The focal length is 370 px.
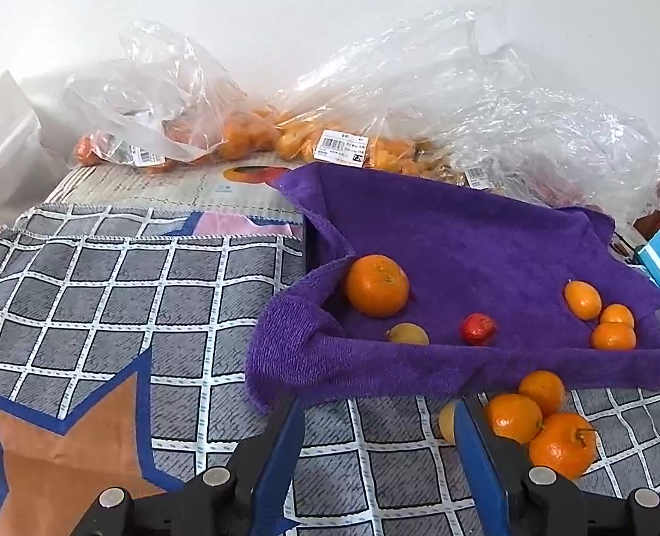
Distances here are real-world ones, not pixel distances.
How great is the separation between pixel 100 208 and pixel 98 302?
0.112 m

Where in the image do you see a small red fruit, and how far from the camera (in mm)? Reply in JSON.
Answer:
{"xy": [477, 328], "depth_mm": 222}

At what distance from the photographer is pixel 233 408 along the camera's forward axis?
175mm

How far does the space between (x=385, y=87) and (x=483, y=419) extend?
38.0cm

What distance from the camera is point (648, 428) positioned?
189 millimetres

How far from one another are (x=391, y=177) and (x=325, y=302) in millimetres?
170

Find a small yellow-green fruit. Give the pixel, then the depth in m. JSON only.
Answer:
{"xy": [409, 333], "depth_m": 0.207}

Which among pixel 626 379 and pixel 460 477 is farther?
pixel 626 379

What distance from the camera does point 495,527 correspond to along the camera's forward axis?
60 millimetres

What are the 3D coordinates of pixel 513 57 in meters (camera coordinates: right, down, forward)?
(0.231, -0.294, 0.393)

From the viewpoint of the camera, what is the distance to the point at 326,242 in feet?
0.825

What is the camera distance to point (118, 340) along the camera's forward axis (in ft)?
0.652

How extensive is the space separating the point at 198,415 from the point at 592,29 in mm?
645

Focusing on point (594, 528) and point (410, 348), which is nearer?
point (594, 528)

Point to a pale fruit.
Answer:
(445,422)

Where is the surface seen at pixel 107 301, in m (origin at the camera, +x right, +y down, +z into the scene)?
(-0.154, 0.018, 0.219)

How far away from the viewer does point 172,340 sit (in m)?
0.206

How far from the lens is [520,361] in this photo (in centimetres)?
19.2

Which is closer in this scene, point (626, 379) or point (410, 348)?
point (410, 348)

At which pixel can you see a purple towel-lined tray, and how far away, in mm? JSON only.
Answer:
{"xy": [464, 248], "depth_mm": 320}

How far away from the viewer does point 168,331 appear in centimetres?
21.0
